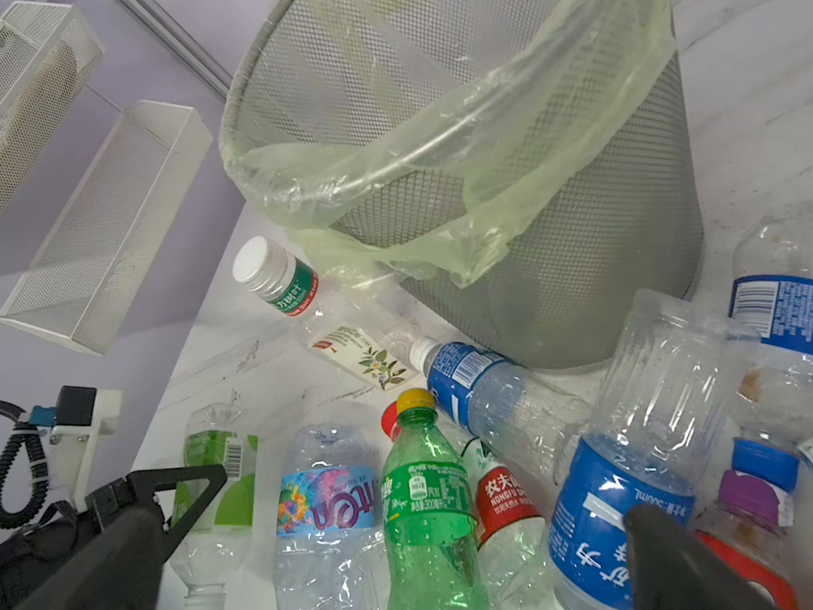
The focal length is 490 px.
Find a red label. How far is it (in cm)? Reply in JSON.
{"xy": [503, 500], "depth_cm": 33.5}
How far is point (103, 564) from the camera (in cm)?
8.0
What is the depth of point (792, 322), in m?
0.282
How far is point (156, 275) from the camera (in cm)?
78.6
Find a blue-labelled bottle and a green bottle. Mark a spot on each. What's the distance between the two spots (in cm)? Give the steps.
Blue-labelled bottle: pixel (677, 370), depth: about 27.2 cm
Green bottle: pixel (439, 606), depth: about 28.6 cm
Difference across the image: about 18.6 cm
Depth difference = 28.6 - 27.2 = 1.4 cm
Total distance = sqrt(difference across the image^2 + depth difference^2) = sqrt(18.6^2 + 1.4^2) = 18.7 cm
